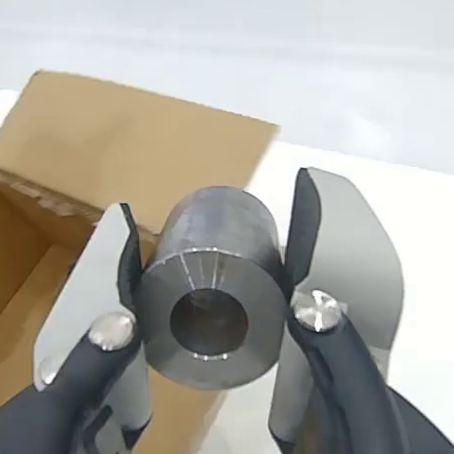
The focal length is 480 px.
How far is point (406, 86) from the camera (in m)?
1.42
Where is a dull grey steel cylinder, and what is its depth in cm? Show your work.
Position in the image: (209, 294)
Edges: (211, 187), (211, 388)
Size in the image = 388 - 187 = 201 px
True size ≈ 5.2 cm
Distance from the camera = focal length · true size / size in the image = 480 · 5.2 / 201 = 12.4 cm
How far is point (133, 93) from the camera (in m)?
0.46
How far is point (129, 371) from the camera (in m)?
0.09
